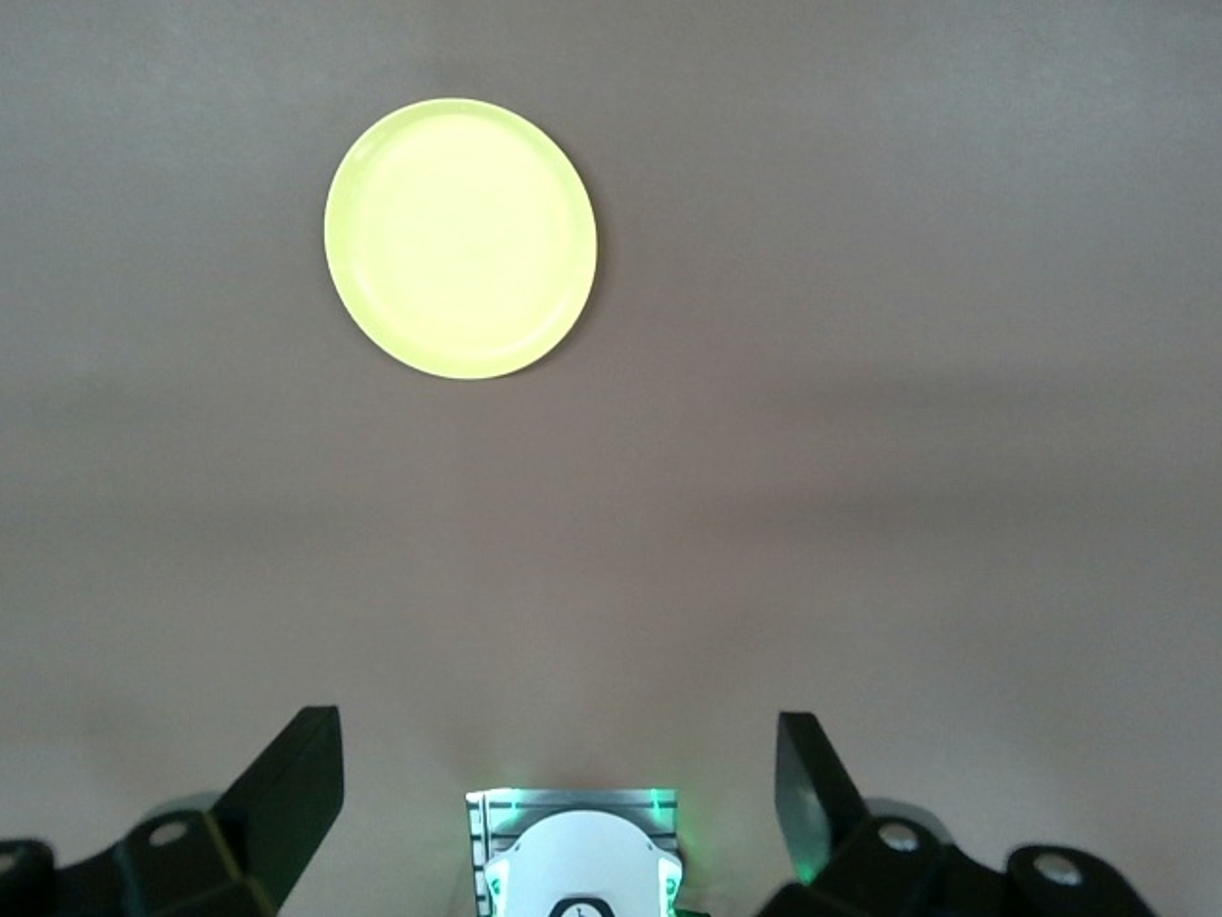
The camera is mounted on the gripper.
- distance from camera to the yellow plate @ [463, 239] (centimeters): 51.3
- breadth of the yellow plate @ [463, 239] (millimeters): 186
